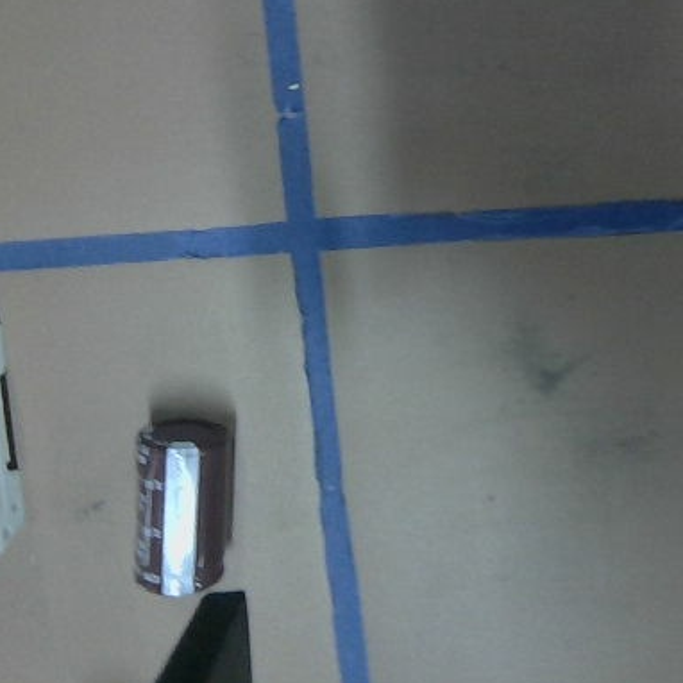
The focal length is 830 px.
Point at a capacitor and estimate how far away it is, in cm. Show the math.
Pixel: (185, 458)
Endpoints: (185, 419), (185, 594)
Size in pixels = 594 - 419 = 175 px
Physical size: about 5.7 cm
Depth = focal length * physical size / size in pixels = 830 * 5.7 / 175 = 27.0 cm
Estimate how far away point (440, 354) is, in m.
0.287
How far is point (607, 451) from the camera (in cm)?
29.5
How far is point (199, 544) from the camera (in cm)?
27.0
